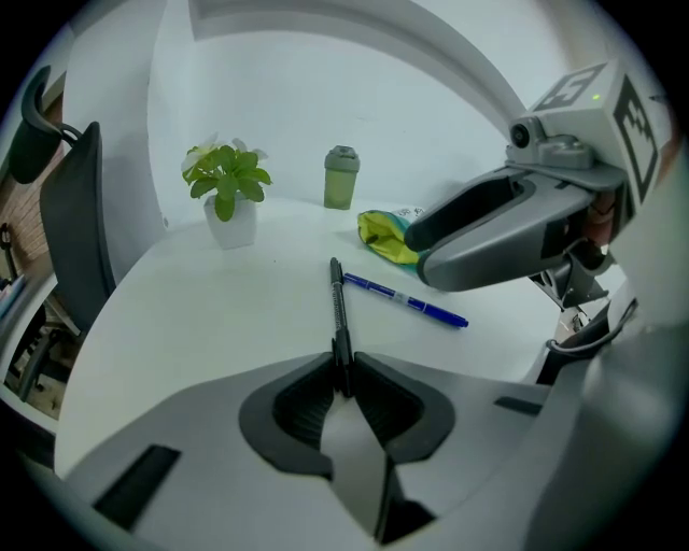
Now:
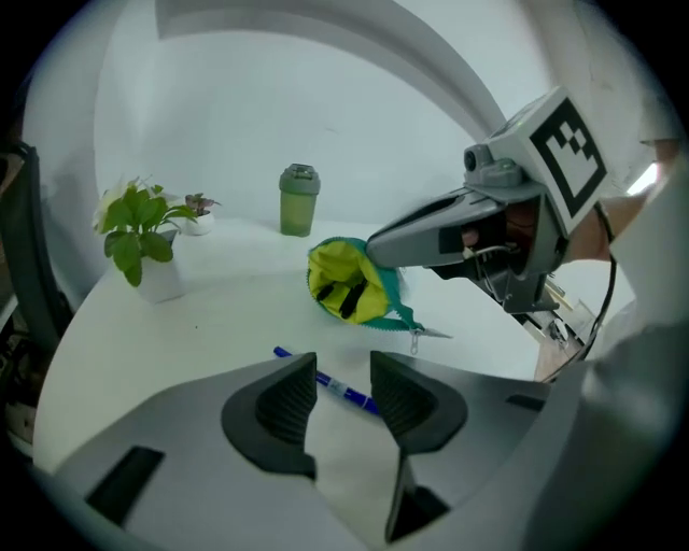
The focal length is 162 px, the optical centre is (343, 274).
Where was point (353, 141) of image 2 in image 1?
[381, 128]
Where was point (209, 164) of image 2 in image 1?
[252, 149]
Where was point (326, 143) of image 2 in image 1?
[358, 130]
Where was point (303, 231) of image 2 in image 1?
[344, 205]
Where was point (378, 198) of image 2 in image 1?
[405, 180]
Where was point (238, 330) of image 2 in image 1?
[311, 263]
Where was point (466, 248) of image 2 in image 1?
moved
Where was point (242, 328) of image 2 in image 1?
[314, 262]
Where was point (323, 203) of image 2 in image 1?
[356, 185]
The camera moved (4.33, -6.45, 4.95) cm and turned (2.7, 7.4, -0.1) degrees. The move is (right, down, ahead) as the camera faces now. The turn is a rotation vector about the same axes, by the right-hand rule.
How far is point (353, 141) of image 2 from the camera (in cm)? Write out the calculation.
Match in image 1: (381, 128)
Lens distortion: too large to triangulate
Depth by eye: about 45.1 cm
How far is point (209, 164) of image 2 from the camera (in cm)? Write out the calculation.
Match in image 1: (252, 149)
Lens distortion: too large to triangulate
Depth by eye: about 33.0 cm
